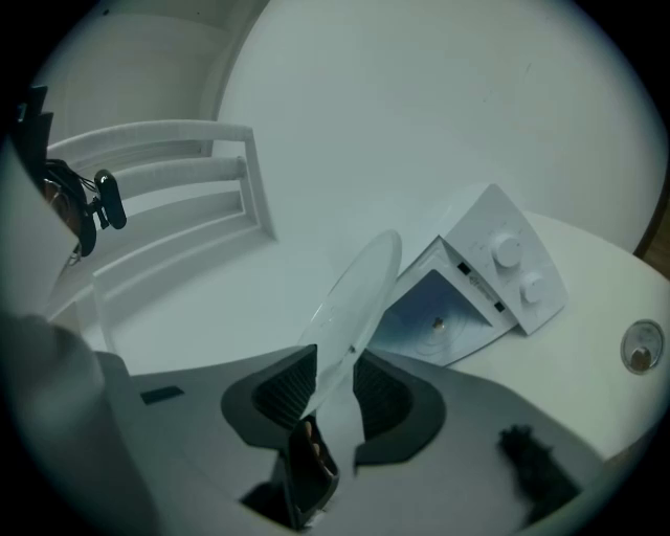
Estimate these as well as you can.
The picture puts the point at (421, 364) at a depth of 7.0 cm.
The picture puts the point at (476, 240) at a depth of 13.9 cm.
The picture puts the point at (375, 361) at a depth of 8.0 cm.
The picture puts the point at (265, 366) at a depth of 6.7 cm.
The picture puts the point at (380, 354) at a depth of 8.8 cm.
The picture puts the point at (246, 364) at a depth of 6.6 cm.
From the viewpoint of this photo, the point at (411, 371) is 6.5 cm away.
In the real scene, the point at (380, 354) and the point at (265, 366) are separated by 6.6 cm, point to point.
